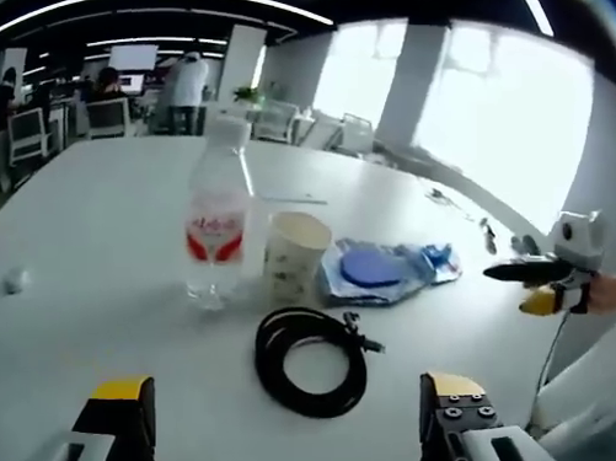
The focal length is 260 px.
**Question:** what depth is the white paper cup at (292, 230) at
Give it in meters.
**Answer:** 0.288

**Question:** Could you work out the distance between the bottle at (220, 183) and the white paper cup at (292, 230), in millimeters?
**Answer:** 122

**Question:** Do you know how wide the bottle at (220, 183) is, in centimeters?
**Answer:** 4.5

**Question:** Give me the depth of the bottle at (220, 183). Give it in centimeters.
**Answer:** 18.3

